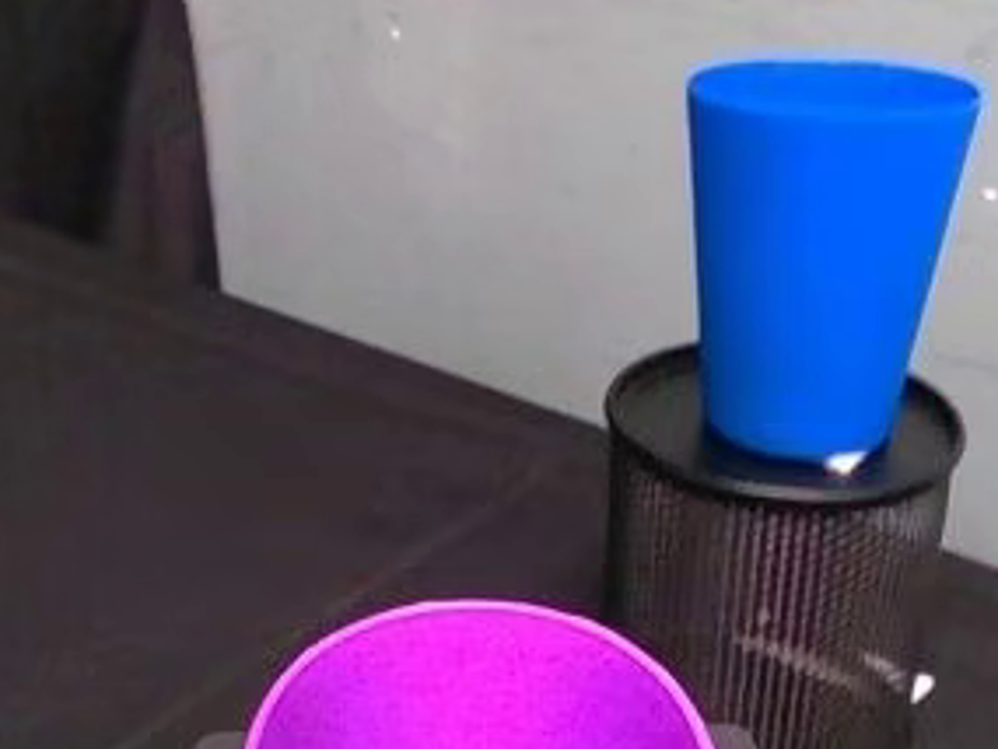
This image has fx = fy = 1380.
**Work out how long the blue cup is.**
3.7 inches.

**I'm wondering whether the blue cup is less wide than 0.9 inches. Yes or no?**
No.

